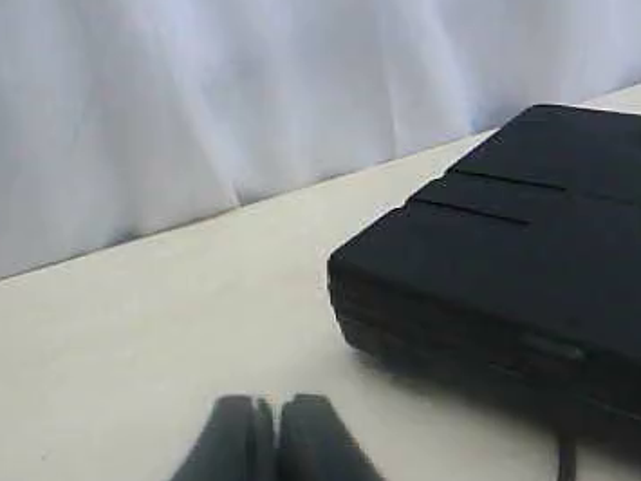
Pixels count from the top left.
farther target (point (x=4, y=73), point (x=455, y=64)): Point (x=455, y=64)
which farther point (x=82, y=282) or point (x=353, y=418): Point (x=82, y=282)
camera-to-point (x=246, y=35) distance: 64.1 cm
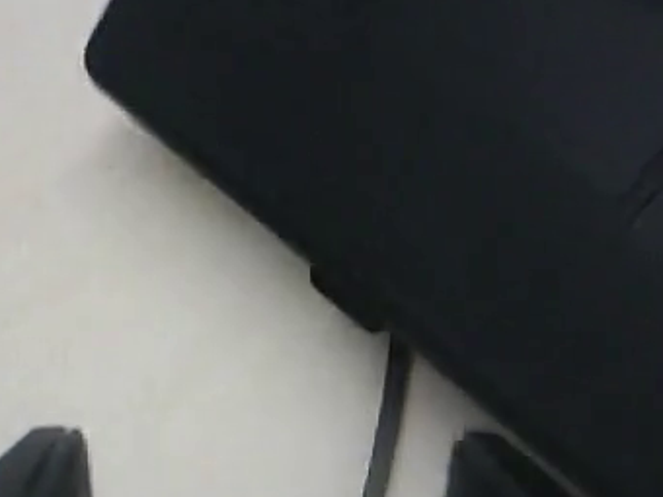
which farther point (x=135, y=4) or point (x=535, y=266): Point (x=135, y=4)
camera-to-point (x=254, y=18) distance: 30.9 cm
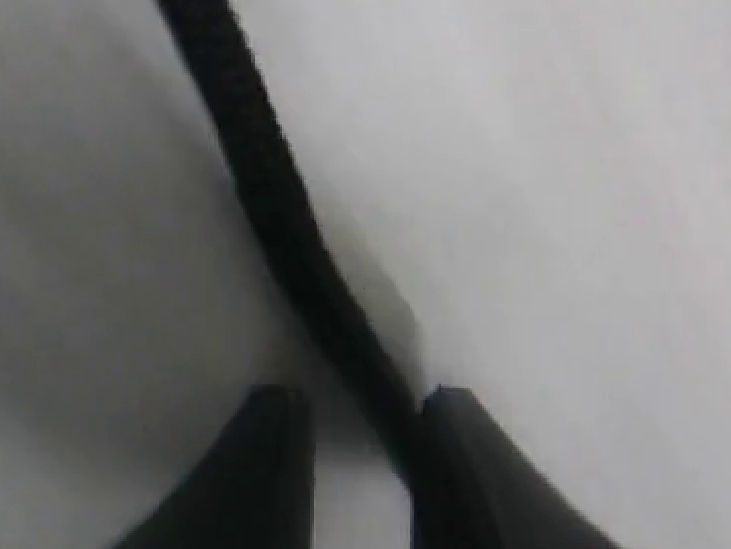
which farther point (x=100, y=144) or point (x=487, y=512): Point (x=100, y=144)
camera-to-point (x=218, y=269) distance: 12.2 cm
